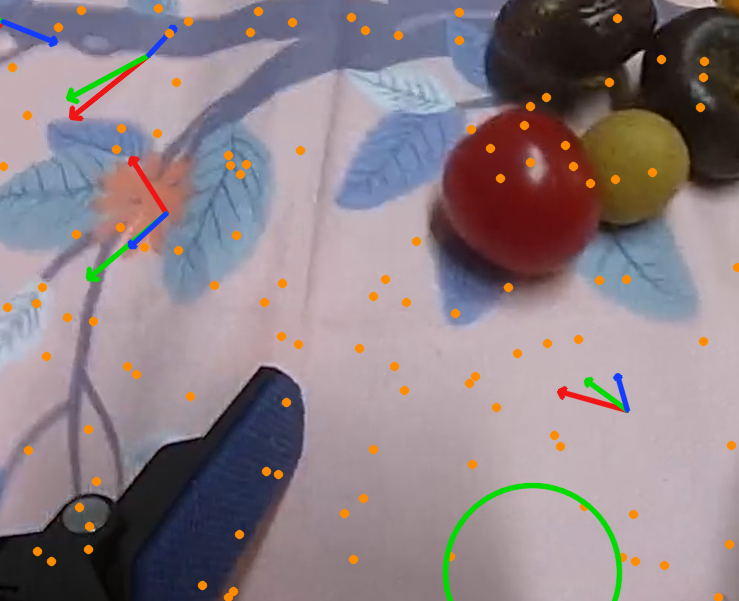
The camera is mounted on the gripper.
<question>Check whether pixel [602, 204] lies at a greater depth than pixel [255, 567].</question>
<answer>Yes</answer>
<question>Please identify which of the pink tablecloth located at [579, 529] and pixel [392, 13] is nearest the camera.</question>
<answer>The pink tablecloth located at [579, 529]</answer>
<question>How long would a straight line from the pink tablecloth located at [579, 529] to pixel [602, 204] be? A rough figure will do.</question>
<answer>Roughly 7 centimetres</answer>
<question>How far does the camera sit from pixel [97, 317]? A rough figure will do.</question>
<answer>Roughly 14 centimetres</answer>
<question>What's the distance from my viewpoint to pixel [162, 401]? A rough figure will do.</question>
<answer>Roughly 13 centimetres</answer>
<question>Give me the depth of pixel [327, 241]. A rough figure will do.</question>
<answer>Roughly 15 centimetres</answer>
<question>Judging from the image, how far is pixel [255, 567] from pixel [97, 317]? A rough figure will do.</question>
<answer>Roughly 6 centimetres</answer>
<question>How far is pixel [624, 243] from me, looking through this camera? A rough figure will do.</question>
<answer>Roughly 14 centimetres</answer>
